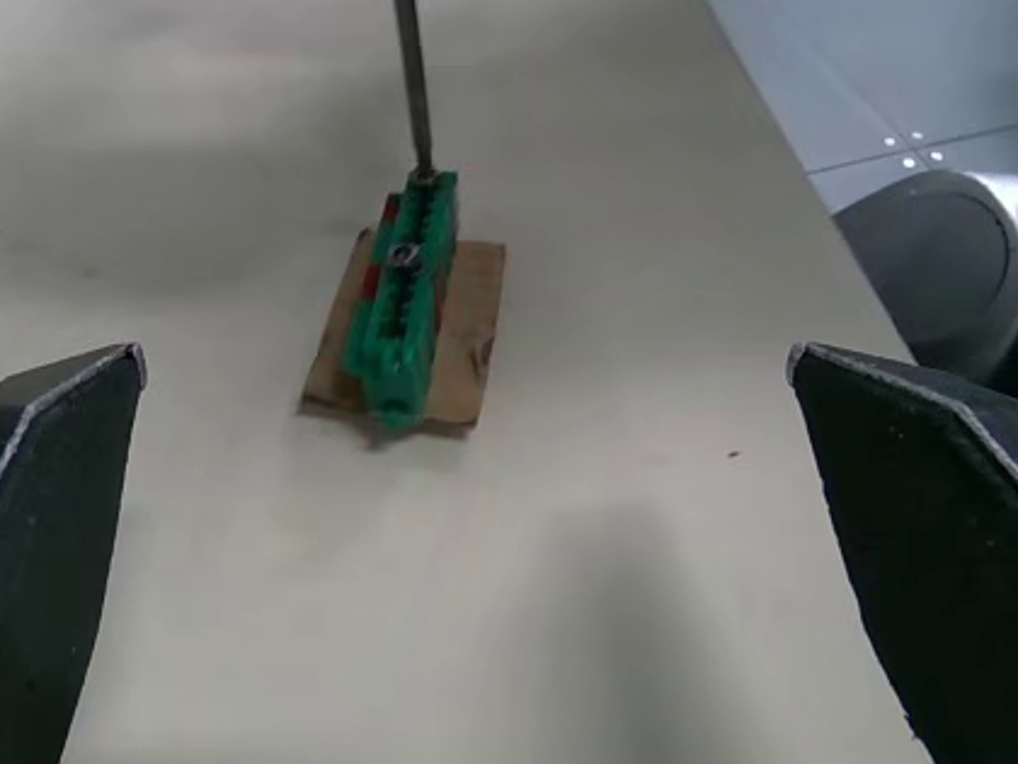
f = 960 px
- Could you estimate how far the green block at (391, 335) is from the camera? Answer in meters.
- I'd estimate 0.14 meters.
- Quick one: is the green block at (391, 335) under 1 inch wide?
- yes
